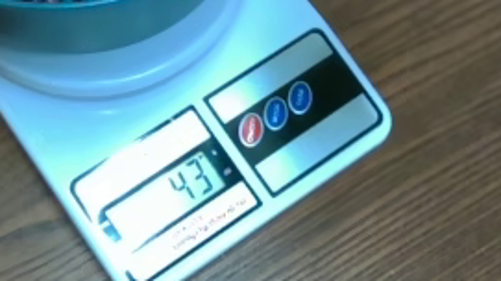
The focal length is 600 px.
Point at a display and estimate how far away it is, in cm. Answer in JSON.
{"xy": [180, 189], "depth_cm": 26.7}
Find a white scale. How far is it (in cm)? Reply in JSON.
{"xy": [183, 130], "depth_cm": 27.1}
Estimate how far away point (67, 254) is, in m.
0.277
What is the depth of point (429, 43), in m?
0.310
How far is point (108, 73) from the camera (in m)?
0.262
